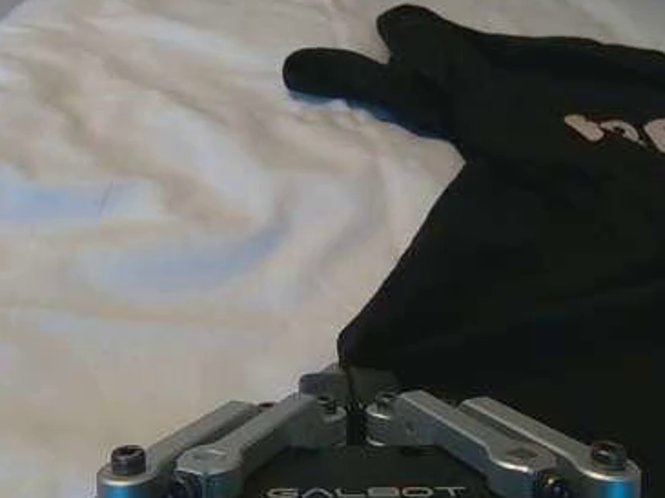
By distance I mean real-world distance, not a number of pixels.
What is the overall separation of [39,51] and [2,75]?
5.9cm

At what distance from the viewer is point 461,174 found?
1.292 ft

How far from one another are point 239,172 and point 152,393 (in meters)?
0.158

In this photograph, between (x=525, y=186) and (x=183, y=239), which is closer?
(x=183, y=239)

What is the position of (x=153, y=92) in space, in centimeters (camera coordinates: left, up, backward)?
(11.8, 10.4, -46.9)

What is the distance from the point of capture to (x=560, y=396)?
0.899 ft

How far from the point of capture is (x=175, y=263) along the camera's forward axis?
326mm

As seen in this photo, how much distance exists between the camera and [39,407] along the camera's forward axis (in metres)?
0.252

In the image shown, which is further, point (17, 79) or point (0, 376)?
point (17, 79)

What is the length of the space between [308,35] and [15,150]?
30.1 cm

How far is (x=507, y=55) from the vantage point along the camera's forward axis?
638mm

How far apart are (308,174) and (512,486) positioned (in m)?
0.282

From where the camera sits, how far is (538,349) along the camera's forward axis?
0.283m

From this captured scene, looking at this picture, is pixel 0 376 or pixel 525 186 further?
pixel 525 186

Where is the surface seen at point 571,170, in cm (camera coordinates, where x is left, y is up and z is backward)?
(-13.9, 4.6, -42.3)

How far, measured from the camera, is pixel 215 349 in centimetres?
28.9

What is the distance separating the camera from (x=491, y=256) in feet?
1.059
